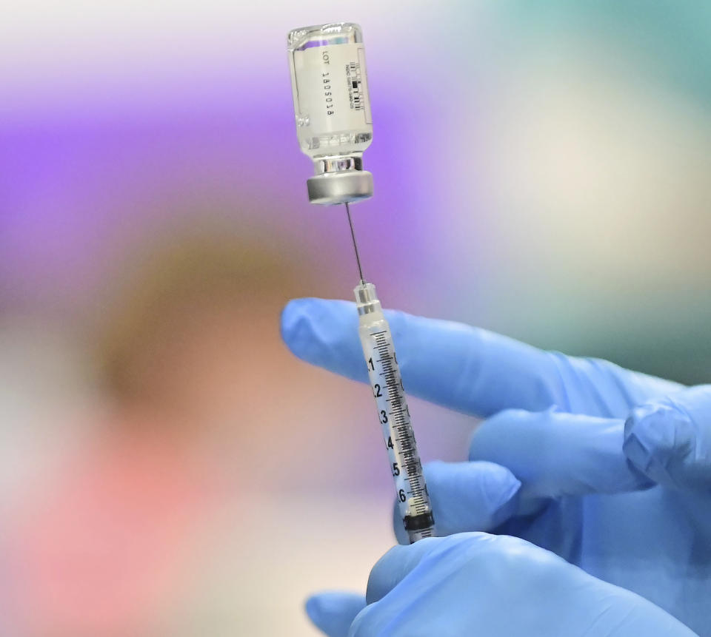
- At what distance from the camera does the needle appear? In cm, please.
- about 28.1 cm
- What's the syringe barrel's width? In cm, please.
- about 0.6 cm
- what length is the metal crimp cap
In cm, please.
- about 1.3 cm
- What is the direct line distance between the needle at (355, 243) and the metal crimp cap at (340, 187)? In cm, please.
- about 1.2 cm
